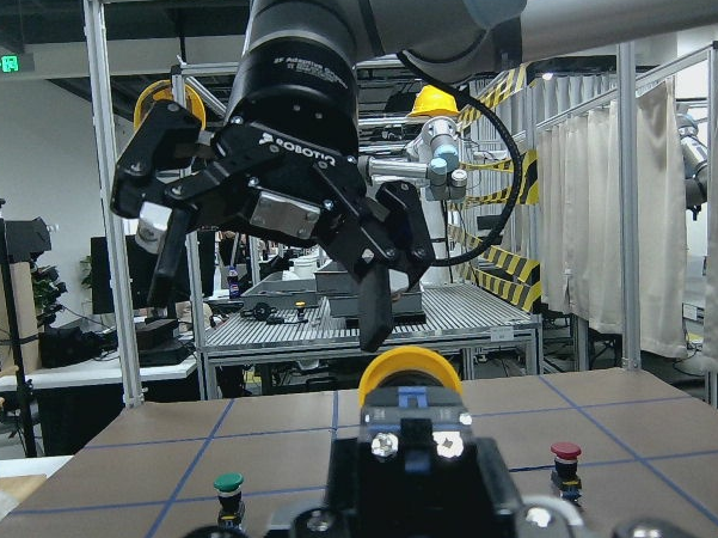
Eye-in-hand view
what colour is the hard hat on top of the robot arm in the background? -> Yellow
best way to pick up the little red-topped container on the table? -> Grip it gently around the sides of its body and keep it upright so it doesn't tip.
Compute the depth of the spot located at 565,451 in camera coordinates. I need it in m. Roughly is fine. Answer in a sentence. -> Measured from the camera, the spot located at 565,451 is 0.7 m away.
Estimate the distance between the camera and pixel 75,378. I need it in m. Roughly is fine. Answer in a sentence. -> Relative to the camera, pixel 75,378 sits at a depth of 1.9 m.
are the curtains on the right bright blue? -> No, they're off-white or beige.
